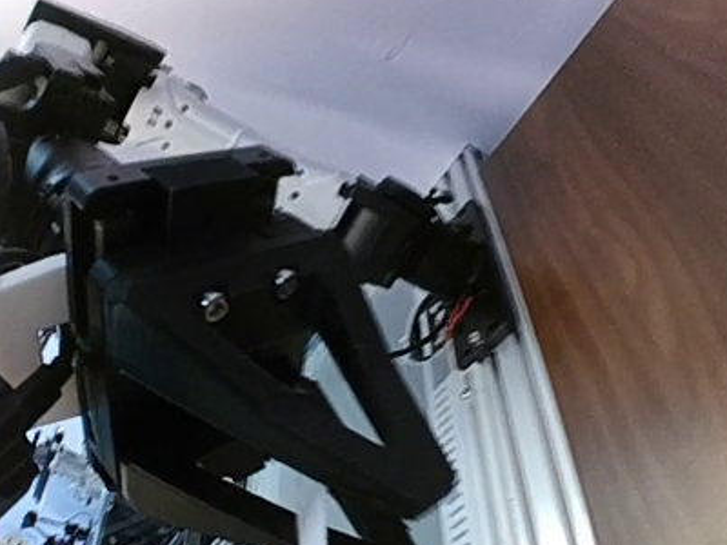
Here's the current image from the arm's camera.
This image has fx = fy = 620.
### What's the as-the-crow-flies distance from the spot at (220, 409) to the spot at (491, 386), in millimetres? Tell me briefly.
The distance is about 377 mm.

### What's the as-the-crow-flies distance from the spot at (531, 251) to the spot at (587, 415), in millimetres? Tell me briefly.
The distance is about 180 mm.

### What's the as-the-crow-flies distance from the spot at (213, 39) to the spot at (355, 68), in millimetres? Tell me briefly.
The distance is about 163 mm.

### Who is nearer to the camera, the spot at (422, 153) or the spot at (587, 415)? Tell me briefly.
That would be the spot at (587, 415).

### how about the spot at (531, 251), is it farther than 300 mm from the camera
Reply YES or NO.
YES

